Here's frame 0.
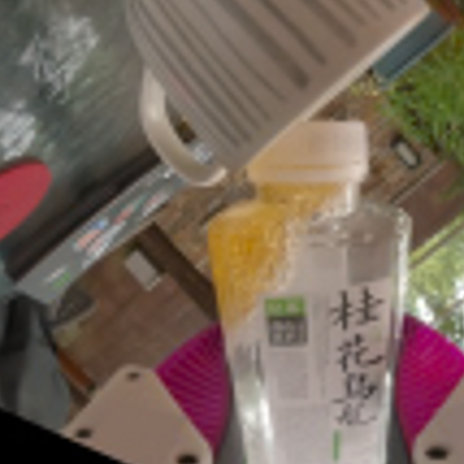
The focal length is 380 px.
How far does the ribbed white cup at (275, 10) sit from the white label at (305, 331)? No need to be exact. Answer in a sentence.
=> Going straight from the white label at (305, 331) to the ribbed white cup at (275, 10) covers 9 cm.
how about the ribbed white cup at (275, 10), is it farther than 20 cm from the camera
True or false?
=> False
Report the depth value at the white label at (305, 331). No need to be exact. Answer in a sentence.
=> The distance between the camera and the white label at (305, 331) comes out to 10 cm.
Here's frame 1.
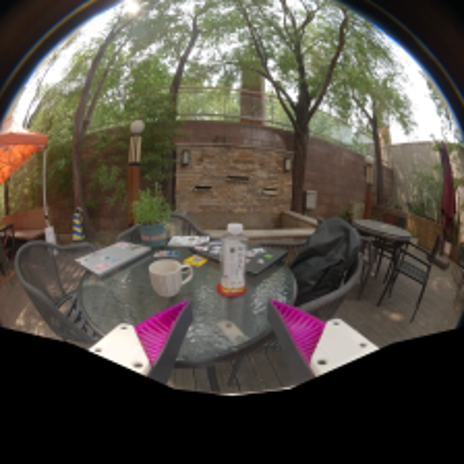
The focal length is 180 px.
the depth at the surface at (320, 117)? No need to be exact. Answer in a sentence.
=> The estimated depth of the surface at (320, 117) from the camera is 348 cm.
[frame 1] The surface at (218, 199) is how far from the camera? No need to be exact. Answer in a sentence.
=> The estimated depth of the surface at (218, 199) from the camera is 351 cm.
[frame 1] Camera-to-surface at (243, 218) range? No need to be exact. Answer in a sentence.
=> Measured from the camera, the surface at (243, 218) is 368 cm away.
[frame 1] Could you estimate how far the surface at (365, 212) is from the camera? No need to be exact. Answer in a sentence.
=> The camera sees the surface at (365, 212) at a depth of 389 cm.
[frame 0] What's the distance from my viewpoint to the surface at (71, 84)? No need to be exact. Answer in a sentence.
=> As far as I can tell, the surface at (71, 84) is 18 cm from the camera.
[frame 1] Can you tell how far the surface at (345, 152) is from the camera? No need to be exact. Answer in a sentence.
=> The distance between the camera and the surface at (345, 152) comes out to 384 cm.
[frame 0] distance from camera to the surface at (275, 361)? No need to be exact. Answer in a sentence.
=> The distance between the camera and the surface at (275, 361) comes out to 10 cm.
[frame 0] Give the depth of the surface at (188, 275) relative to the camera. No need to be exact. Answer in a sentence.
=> The surface at (188, 275) lies at roughly 379 cm from the camera.
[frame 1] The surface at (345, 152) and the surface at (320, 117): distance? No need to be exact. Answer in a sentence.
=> The actual distance between the surface at (345, 152) and the surface at (320, 117) is close to 117 cm.
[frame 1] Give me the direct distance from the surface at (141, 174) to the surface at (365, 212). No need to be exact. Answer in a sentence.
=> The distance of the surface at (141, 174) from the surface at (365, 212) is about 526 cm.
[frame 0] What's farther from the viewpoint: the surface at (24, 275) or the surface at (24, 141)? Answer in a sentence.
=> Comparing how far the surface at (24, 275) and the surface at (24, 141) are from the camera, the farther is the surface at (24, 275).
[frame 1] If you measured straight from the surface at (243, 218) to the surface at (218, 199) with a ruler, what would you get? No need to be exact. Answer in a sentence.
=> The distance from the surface at (243, 218) to the surface at (218, 199) is 63 cm.
